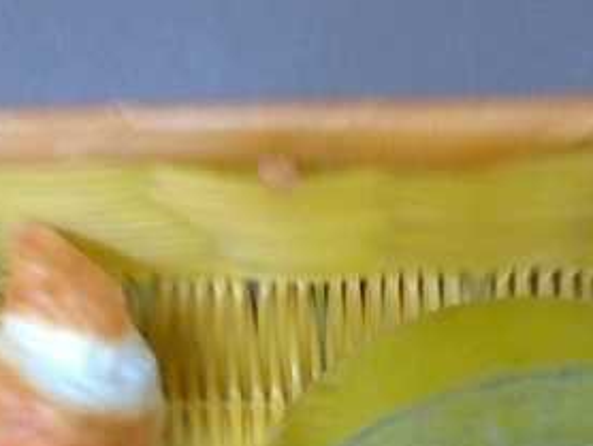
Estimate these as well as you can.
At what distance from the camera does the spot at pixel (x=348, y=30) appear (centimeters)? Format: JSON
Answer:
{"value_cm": 21.7}
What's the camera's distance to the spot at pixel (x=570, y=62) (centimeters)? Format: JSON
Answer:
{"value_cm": 21.3}
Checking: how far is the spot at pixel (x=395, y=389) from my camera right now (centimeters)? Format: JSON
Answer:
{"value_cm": 11.7}
